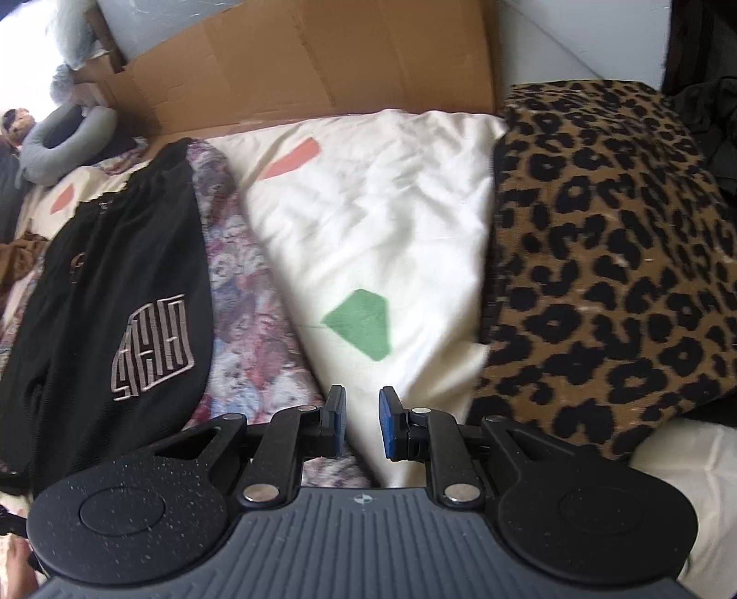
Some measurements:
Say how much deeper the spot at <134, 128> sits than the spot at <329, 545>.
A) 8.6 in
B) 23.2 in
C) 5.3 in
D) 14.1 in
B)
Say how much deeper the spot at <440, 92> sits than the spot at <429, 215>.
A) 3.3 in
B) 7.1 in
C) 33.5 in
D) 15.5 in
A)
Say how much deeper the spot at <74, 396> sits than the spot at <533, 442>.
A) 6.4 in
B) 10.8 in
A)
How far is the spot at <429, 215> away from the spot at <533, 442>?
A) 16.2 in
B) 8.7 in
B)
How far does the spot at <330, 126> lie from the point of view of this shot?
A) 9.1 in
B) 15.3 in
B)
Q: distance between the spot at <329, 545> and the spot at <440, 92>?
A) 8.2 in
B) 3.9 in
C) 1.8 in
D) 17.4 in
D)
